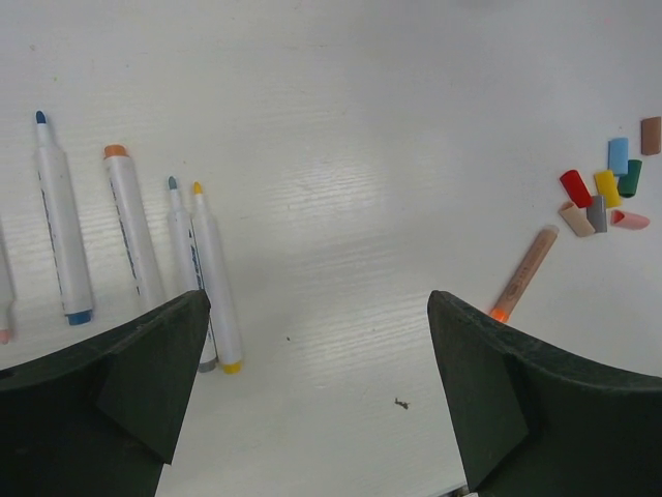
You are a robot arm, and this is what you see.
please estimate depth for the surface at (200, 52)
23.5 cm
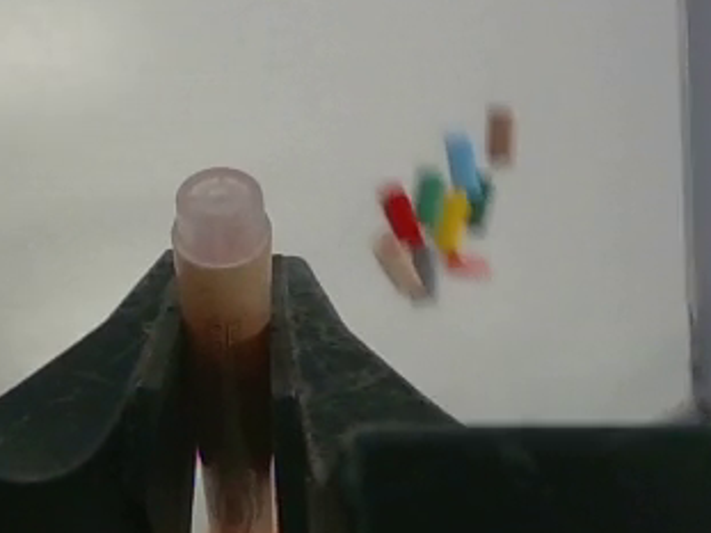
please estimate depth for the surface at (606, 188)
61.4 cm
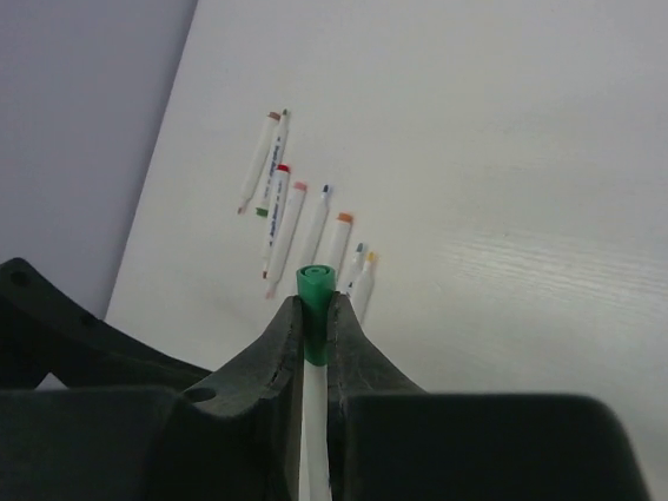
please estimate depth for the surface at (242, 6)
59.1 cm
